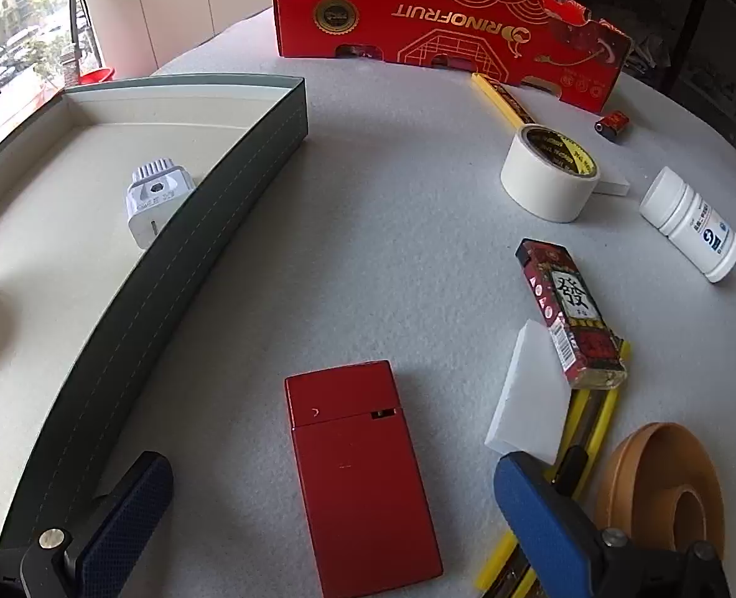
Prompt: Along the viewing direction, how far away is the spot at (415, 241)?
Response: 15.8 centimetres

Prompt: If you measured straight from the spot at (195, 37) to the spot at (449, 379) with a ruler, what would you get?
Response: 142.4 centimetres

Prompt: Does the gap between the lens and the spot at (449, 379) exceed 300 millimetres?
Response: no

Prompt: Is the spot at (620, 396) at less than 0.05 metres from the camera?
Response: no

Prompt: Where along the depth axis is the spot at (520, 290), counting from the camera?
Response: 14.9 centimetres

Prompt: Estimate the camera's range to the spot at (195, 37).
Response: 99.8 centimetres

